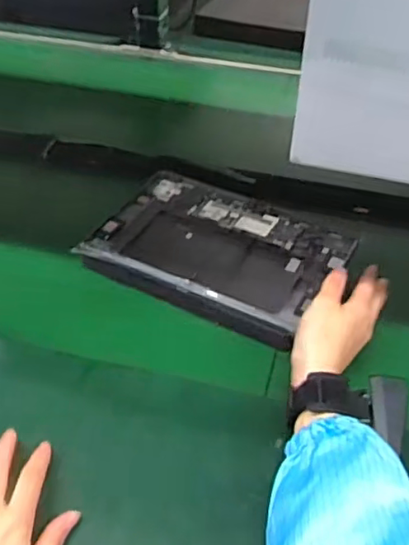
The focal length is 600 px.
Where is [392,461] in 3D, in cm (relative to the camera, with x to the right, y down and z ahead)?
(12.3, 12.3, 38.5)

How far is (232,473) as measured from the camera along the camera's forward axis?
45.5 cm

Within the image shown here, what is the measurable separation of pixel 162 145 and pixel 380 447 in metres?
0.918

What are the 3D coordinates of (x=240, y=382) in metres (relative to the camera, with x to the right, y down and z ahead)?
(0.032, 0.098, 0.531)

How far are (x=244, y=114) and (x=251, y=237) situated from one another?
516mm

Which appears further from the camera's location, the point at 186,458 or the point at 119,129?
the point at 119,129

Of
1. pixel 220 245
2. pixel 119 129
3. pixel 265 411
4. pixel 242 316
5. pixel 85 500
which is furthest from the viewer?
pixel 119 129

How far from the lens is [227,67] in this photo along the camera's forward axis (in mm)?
1068

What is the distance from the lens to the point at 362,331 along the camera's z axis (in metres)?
0.501

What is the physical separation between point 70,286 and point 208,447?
217mm

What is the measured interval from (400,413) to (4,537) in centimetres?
29.4

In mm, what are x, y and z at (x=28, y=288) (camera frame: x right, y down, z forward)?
(-171, 16, 581)

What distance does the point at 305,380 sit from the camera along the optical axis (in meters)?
0.460

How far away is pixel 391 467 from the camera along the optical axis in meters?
0.382

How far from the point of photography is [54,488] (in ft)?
1.487

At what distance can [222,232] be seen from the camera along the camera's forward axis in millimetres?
647

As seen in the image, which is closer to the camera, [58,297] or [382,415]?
[382,415]

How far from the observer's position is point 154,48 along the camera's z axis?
102.6 cm

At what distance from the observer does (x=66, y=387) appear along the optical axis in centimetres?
51.8

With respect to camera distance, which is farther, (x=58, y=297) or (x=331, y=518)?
(x=58, y=297)

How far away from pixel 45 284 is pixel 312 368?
0.277 m

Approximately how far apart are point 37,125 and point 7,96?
85mm

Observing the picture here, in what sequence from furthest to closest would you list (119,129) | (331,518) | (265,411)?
(119,129)
(265,411)
(331,518)
